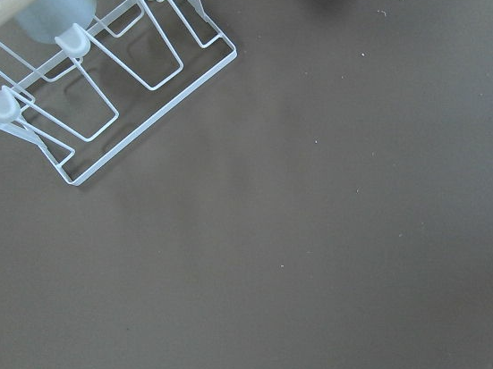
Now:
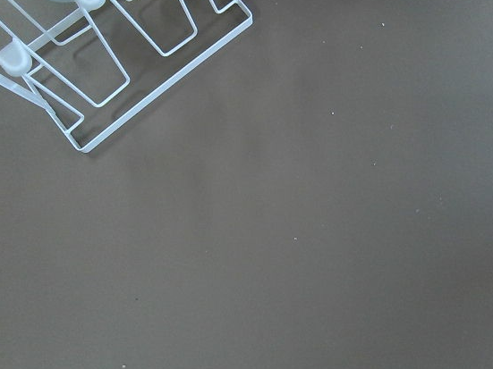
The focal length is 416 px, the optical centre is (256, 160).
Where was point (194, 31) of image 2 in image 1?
[180, 66]
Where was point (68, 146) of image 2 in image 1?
[59, 179]
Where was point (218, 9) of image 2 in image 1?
[203, 44]
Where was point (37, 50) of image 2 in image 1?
[27, 87]
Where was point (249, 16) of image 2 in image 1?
[233, 49]
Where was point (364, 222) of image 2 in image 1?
[349, 249]
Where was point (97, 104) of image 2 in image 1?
[87, 139]
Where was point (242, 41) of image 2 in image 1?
[227, 74]
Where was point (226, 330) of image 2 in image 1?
[216, 359]
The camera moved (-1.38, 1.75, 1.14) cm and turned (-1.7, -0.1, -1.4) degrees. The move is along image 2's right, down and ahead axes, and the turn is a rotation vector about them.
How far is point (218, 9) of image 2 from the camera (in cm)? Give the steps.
Same point in image 1: (203, 44)
Lens distortion: small
With the camera's turn undone = (203, 44) rotated by (1.7, 0.1, 1.4) degrees = (206, 29)
Shift in y = 29 - 9 = 20 px
Pixels from centre = 29 - 160 = -131 px
Depth = (focal length × move down - pixels from centre × move ahead) / shift = (416 × 1.75 - (-131) × 1.14) / 20 = (728 - (-149.34)) / 20 = 877.34 / 20 = 43.9 cm
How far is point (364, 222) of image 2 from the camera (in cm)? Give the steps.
Same point in image 1: (349, 249)
Lens distortion: small
With the camera's turn undone = (349, 249) rotated by (1.7, 0.1, 1.4) degrees = (347, 238)
Shift in x = 347 - 364 = -17 px
Pixels from centre = 347 - 256 = 91 px
Depth = (focal length × move right - pixels from centre × move ahead) / shift = (416 × (-1.38) - 91 × 1.14) / (-17) = (-574.08 - 103.74) / (-17) = -677.82 / (-17) = 39.9 cm
